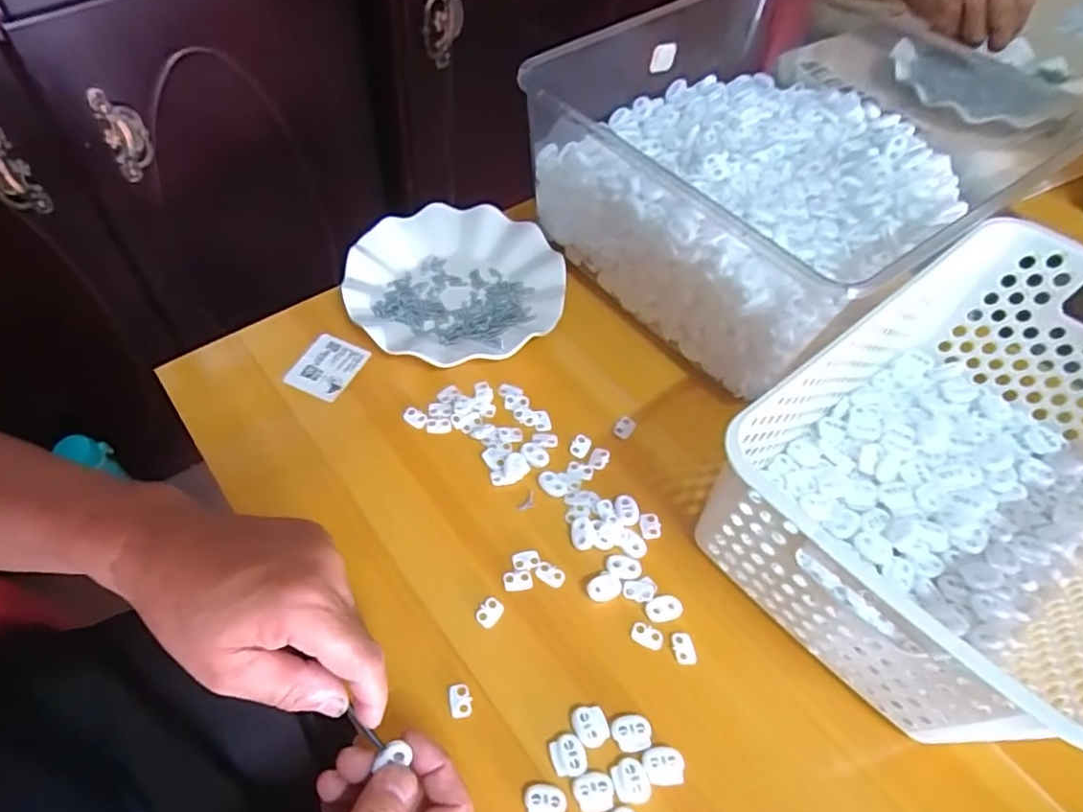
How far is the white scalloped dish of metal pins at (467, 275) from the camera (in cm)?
52.3
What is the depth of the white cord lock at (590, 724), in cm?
35.2
